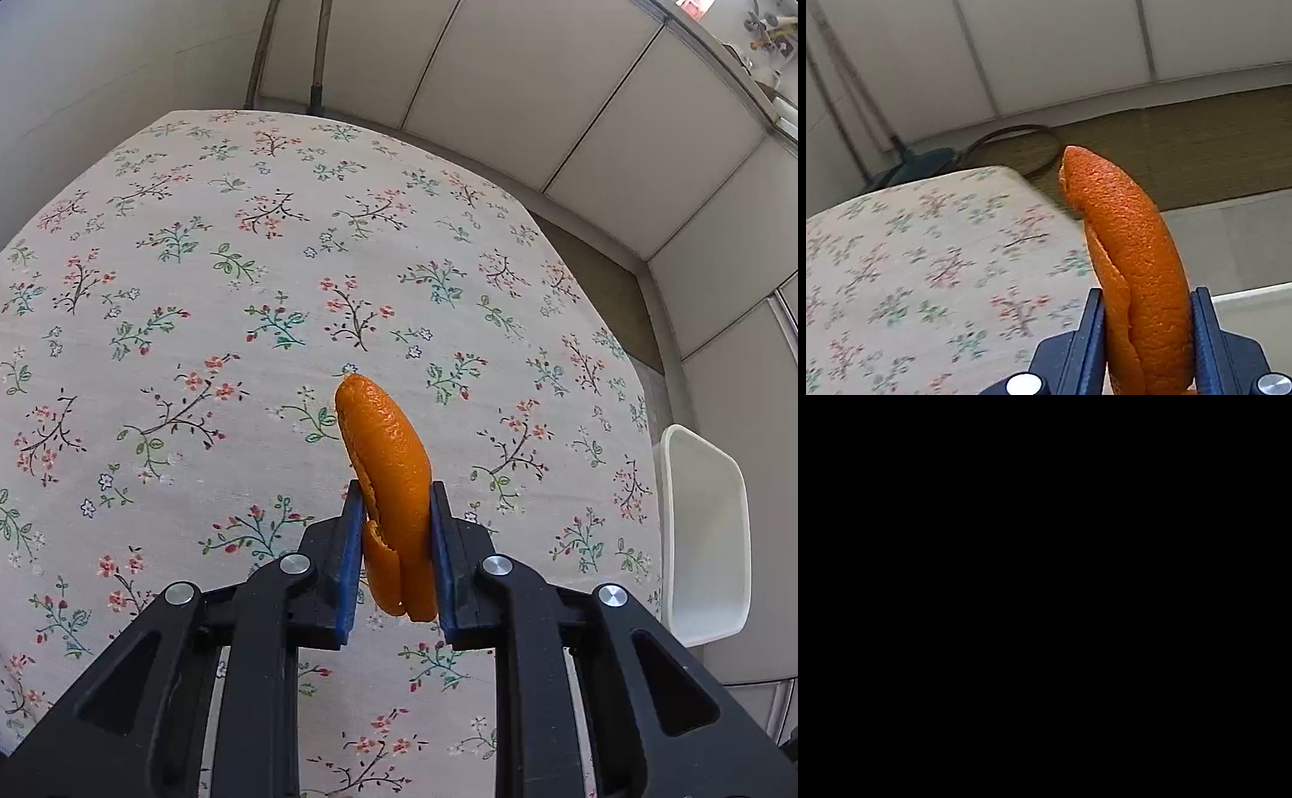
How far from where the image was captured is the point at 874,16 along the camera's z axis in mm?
958

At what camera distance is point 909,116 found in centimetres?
113.3

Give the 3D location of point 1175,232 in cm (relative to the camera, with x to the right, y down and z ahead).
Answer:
(21.7, 6.1, 73.1)

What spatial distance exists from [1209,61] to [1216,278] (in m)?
0.558

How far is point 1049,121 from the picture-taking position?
112.2cm

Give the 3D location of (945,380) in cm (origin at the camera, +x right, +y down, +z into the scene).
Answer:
(-9.1, 14.8, 33.4)

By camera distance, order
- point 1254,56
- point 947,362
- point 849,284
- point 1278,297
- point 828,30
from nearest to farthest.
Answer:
point 1278,297 → point 947,362 → point 849,284 → point 828,30 → point 1254,56

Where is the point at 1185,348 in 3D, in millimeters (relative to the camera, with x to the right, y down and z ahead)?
(32, 38, 100)

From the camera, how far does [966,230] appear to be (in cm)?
47.6

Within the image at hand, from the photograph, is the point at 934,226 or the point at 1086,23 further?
the point at 1086,23

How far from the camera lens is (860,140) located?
1.153 m

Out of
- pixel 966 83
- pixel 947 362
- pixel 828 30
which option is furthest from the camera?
pixel 966 83

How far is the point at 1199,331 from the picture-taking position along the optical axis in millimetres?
94

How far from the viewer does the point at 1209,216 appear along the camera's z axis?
73.2 cm

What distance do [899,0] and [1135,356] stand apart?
104.3 cm

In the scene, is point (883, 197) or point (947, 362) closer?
point (947, 362)

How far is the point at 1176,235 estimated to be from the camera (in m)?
0.726

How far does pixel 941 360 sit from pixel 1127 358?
292 millimetres

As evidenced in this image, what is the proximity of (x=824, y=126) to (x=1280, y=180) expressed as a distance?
41.31 inches

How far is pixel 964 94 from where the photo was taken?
1076 mm

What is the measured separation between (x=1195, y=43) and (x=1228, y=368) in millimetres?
970

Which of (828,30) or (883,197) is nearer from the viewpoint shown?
(883,197)

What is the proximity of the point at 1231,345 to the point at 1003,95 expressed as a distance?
1034 millimetres
